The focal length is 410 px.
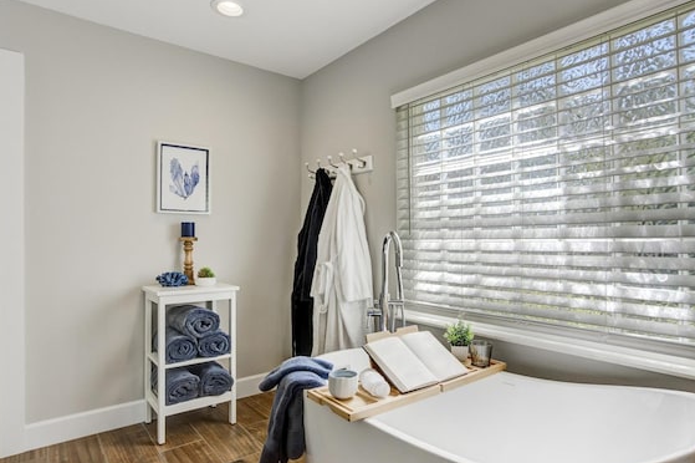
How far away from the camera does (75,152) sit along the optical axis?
243 centimetres

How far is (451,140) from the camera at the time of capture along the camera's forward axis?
220cm

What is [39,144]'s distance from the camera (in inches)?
91.5

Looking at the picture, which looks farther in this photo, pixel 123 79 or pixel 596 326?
pixel 123 79

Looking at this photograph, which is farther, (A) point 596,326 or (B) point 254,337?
(B) point 254,337

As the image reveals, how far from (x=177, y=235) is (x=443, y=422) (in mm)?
2023

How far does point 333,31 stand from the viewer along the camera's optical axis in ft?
8.61

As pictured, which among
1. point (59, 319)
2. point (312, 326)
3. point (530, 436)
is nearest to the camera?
point (530, 436)

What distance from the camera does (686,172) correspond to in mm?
1408

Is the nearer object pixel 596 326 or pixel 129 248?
pixel 596 326

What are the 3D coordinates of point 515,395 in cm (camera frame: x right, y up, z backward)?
(67, -66, -165)

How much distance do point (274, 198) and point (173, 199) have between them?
757 mm

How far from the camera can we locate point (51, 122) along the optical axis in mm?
2362

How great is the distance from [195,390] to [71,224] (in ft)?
3.97

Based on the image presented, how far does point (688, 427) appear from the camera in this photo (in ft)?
3.96

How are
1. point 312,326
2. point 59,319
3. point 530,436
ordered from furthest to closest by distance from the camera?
point 312,326 > point 59,319 > point 530,436

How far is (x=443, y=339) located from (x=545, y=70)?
1.37 m

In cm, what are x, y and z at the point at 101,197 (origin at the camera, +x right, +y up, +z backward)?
(-149, 20, -251)

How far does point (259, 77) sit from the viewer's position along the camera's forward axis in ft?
10.4

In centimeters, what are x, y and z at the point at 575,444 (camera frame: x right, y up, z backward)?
(81, -76, -146)

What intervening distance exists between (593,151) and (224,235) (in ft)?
7.55

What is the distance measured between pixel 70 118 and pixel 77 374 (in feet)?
4.89

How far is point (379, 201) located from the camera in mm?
2611
